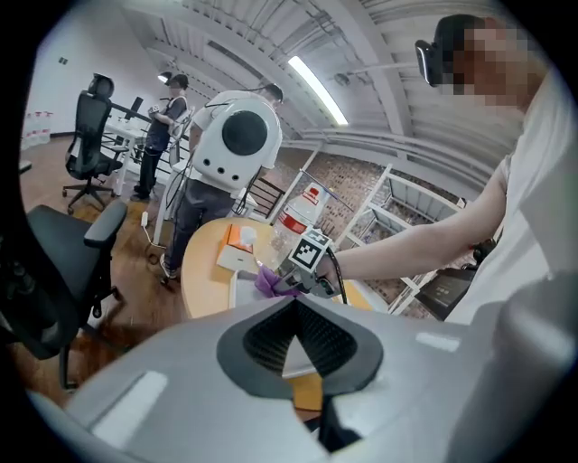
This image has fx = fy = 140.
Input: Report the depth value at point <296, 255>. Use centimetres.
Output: 29.9 centimetres or so.
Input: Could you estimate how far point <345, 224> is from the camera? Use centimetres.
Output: Looks like 218.8 centimetres.
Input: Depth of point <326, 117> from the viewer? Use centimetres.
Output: Roughly 250.3 centimetres from the viewpoint.
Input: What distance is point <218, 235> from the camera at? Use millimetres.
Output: I'd estimate 478 millimetres.
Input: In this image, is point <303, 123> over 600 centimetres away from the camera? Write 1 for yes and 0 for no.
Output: 0
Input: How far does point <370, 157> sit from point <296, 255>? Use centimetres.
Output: It's about 278.3 centimetres.
